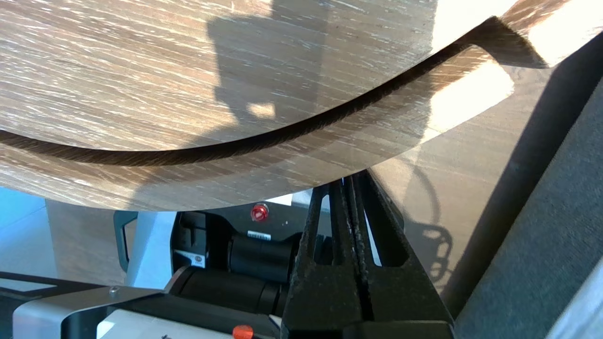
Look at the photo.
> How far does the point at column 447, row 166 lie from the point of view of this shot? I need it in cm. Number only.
71.1
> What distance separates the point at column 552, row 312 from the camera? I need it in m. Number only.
0.462
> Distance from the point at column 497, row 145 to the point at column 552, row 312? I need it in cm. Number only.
35.0
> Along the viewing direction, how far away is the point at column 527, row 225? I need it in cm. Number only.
57.2
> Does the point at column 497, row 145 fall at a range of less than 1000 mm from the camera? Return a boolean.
true
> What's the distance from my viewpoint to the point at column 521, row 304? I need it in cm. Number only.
53.2
